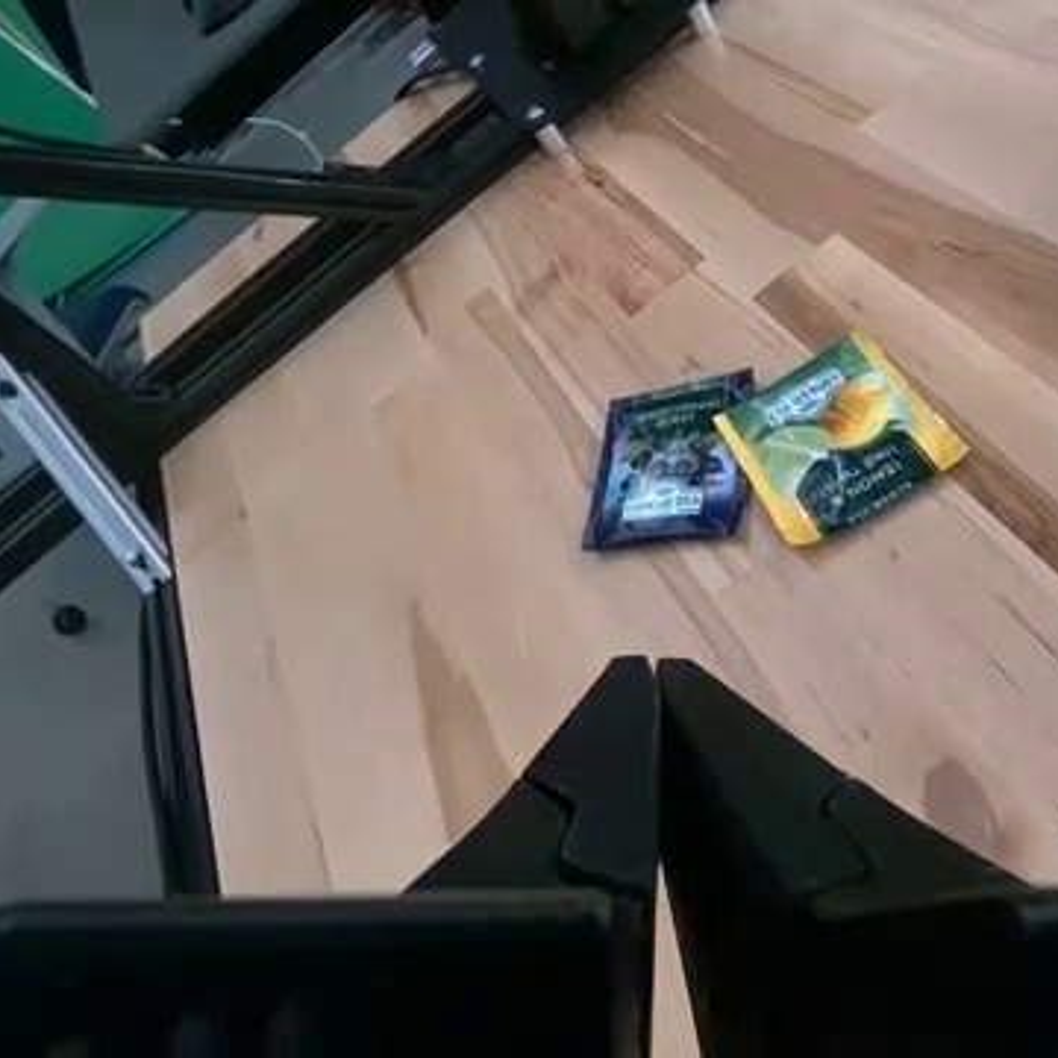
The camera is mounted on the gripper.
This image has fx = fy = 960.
What gripper opening do I need for the green packet at (836, 439), in cm? Roughly is fine.
6
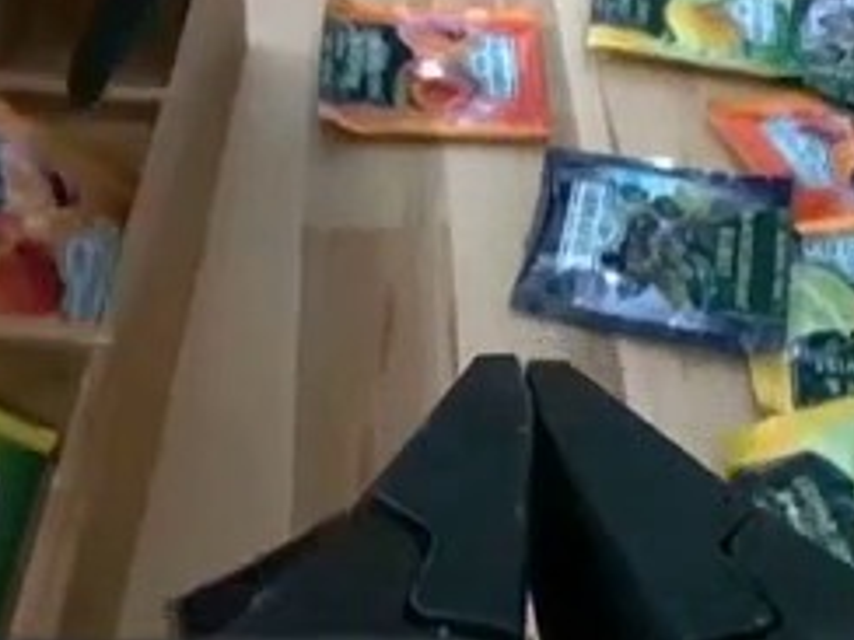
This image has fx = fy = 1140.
What gripper opening do I need for the orange packet at (435, 75), in cm? Roughly is fine.
7
